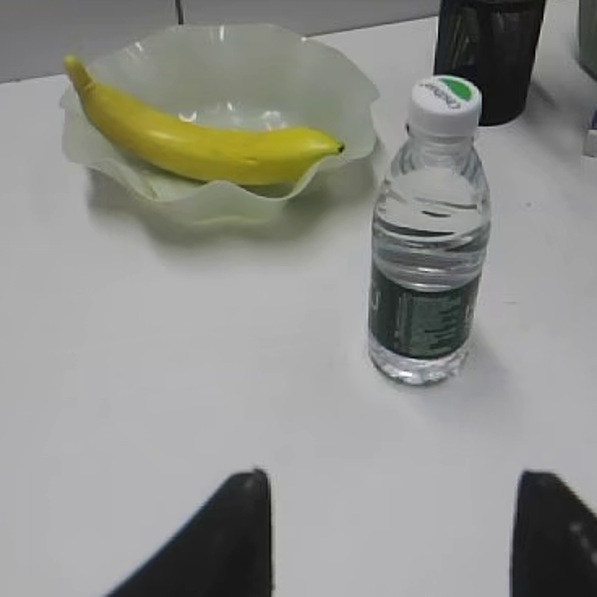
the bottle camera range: 37.8 centimetres
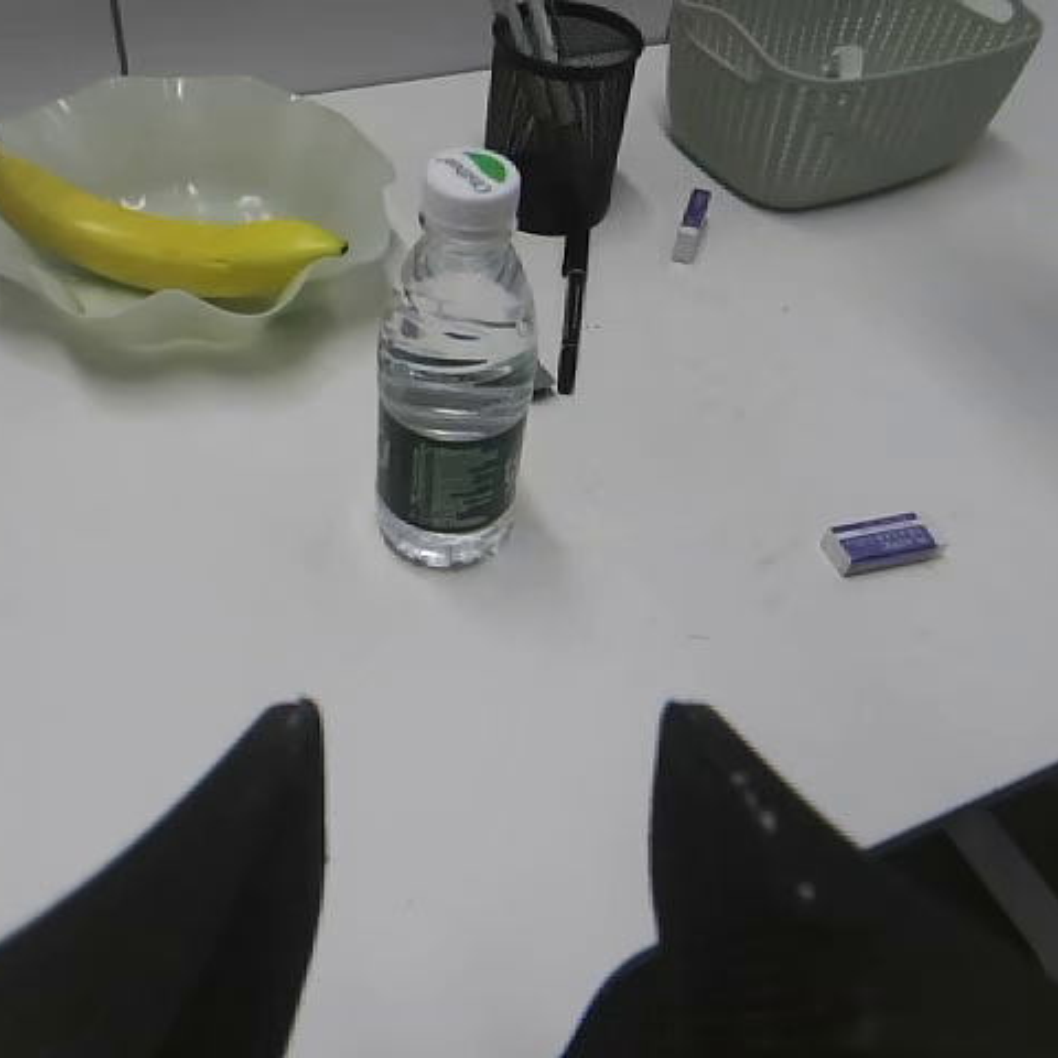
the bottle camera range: 37.4 centimetres
